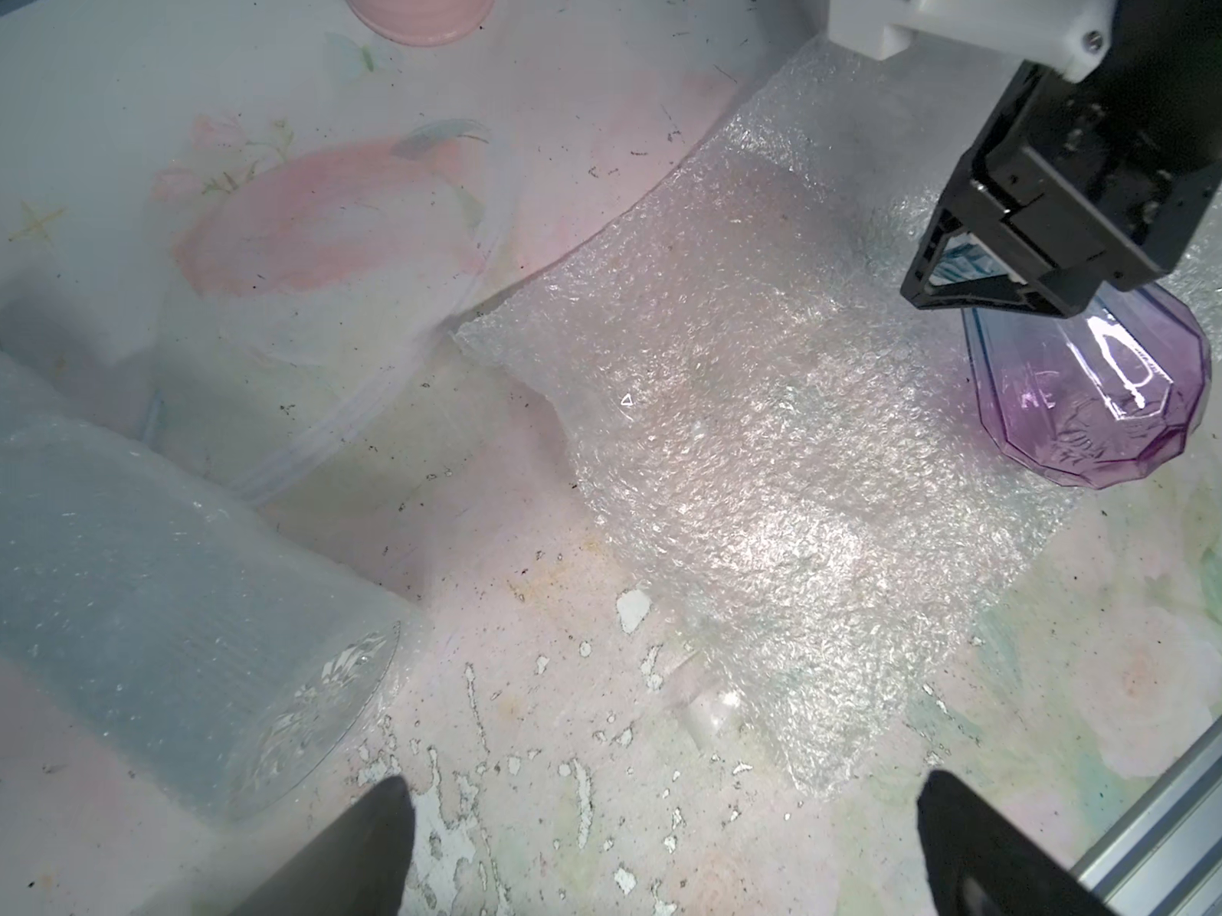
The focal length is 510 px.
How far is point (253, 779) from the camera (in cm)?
18.5
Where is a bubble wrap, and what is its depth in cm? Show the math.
Location: (807, 496)
Endpoints: (689, 160), (1023, 567)
Apparent span = √((1023 − 689)² + (567 − 160)²) = 527 px
Real span ≈ 30.1 cm
Distance = focal length × real span ÷ apparent span = 510 × 30.1 ÷ 527 = 29.1 cm
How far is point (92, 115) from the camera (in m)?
0.28
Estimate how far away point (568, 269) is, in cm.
29.5
